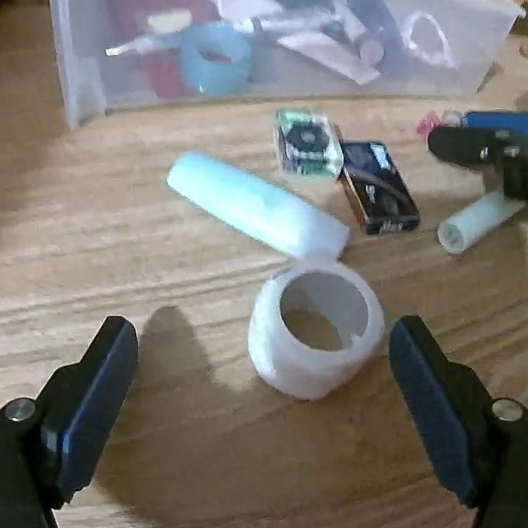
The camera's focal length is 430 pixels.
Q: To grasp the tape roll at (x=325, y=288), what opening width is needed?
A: 4.2 centimetres.
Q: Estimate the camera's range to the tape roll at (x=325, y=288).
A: 13.4 centimetres.
